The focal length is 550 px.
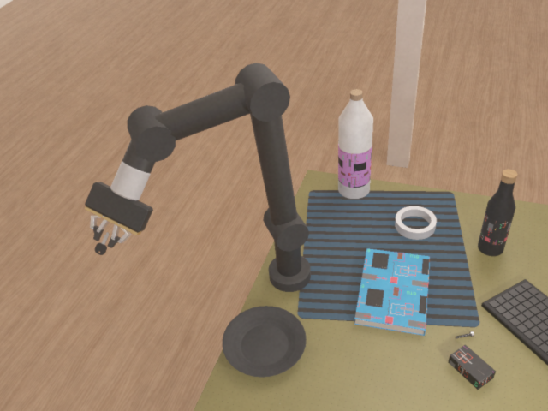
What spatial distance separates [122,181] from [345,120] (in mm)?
624

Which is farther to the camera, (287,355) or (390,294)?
(390,294)

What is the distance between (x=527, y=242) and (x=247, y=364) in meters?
0.751

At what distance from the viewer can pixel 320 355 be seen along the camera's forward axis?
1.183m

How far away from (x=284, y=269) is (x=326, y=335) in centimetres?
17.9

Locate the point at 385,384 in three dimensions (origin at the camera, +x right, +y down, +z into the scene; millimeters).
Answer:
(224, 361, 1123)

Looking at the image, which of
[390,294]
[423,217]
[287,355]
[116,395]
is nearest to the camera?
[287,355]

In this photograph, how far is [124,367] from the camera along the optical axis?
87.03 inches

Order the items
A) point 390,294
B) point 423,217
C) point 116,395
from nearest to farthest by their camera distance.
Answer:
point 390,294 < point 423,217 < point 116,395

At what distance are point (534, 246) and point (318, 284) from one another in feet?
1.756

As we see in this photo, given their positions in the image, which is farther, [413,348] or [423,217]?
[423,217]

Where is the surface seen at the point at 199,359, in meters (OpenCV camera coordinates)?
(-0.303, 0.621, 2.218)

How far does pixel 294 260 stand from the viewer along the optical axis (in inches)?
50.25

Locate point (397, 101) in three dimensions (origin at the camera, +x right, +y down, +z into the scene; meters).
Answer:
(0.617, -0.520, 2.790)

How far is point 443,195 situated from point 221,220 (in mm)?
1496

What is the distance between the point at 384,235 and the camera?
1.437m

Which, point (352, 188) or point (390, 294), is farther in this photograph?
point (352, 188)

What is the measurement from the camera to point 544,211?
1460 mm

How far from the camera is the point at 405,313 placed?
48.17 inches

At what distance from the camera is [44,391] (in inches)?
84.73

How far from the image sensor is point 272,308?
1.260m

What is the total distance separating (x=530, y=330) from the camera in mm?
1179

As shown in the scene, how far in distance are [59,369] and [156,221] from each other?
909 millimetres
